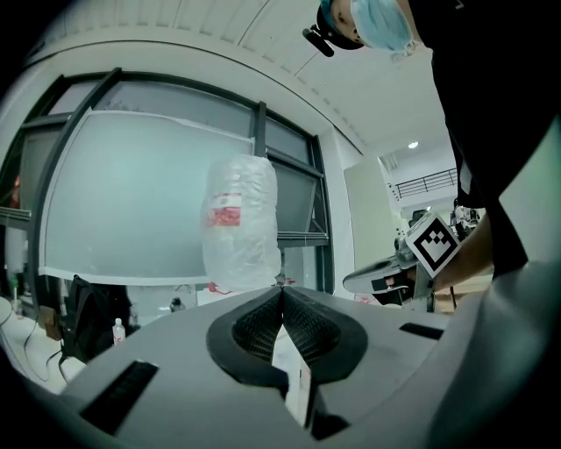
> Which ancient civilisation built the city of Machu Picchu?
The Inca civilisation
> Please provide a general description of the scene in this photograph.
The photograph is a wide-angle, low view of an indoor room, with a dark gripper in the foreground over a grey surface. A tall, whitish wrapped bundle stands beyond it, before large dark-framed windows that are partly covered by a pale panel. At the upper right, a person in dark clothing and a face mask leans into view, near a black-and-white square marker.
> How far is the surface at (394, 144) to the point seen at (242, 224)?
~3.36 m
> In three-dimensional space, how far apart are the surface at (335, 260) and the surface at (344, 252)?
~0.18 m
> Straight-line distance, the surface at (173, 260) to the surface at (393, 141)?
~3.85 m
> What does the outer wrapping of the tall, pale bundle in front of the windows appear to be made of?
It appears to be made of translucent plastic.
